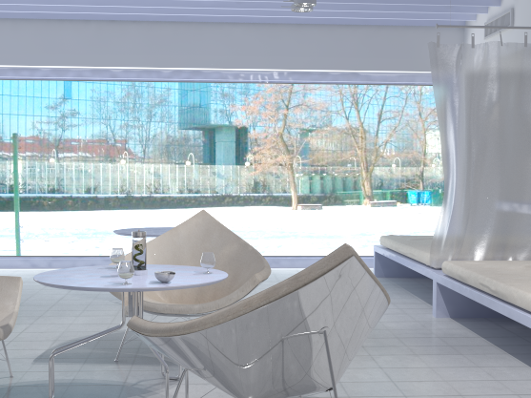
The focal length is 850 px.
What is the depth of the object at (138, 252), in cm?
366.8
